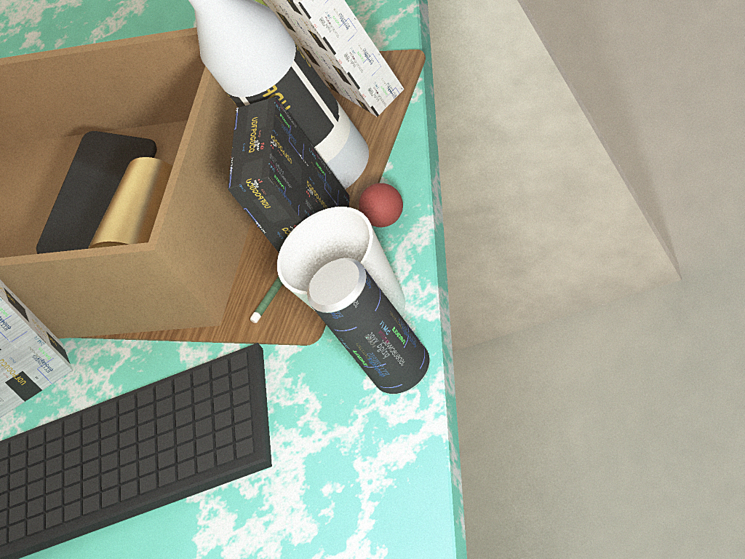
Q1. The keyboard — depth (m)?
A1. Approximately 1.93 meters.

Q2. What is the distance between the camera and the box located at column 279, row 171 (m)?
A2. Approximately 1.88 meters.

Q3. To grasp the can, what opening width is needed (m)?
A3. Approximately 0.05 meters.

